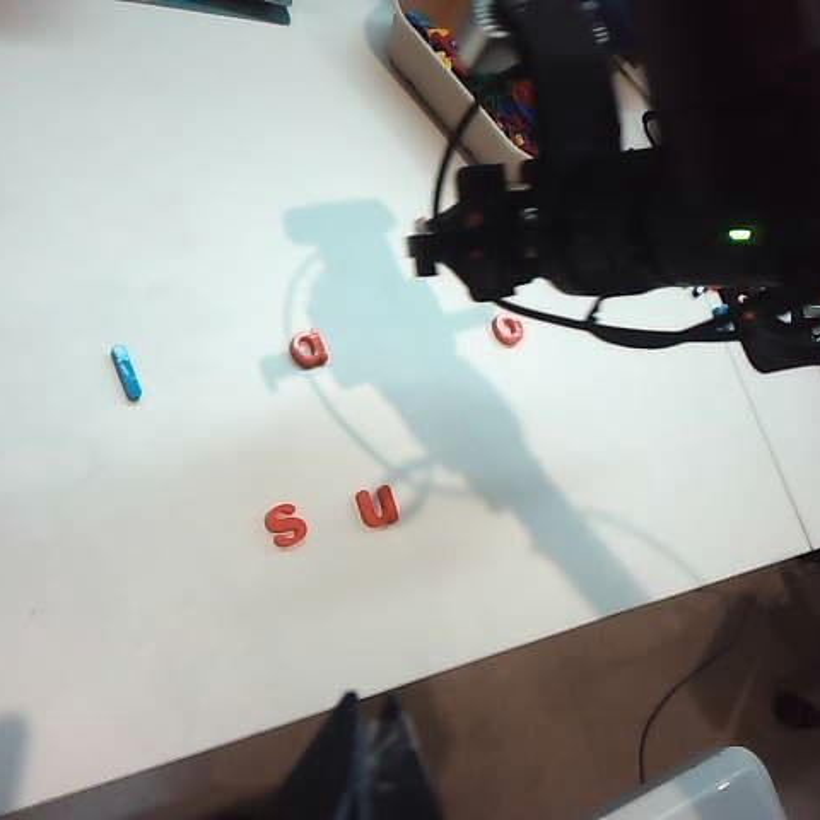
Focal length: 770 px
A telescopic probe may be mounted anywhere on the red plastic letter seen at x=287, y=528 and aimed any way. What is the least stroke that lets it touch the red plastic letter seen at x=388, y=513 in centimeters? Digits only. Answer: 4
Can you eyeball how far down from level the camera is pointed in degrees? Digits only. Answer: 55
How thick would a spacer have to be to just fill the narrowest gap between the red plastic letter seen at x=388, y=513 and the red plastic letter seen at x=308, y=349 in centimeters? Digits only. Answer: 8
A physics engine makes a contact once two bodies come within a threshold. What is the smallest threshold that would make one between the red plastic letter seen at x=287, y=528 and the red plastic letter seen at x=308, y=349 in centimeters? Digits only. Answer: 9
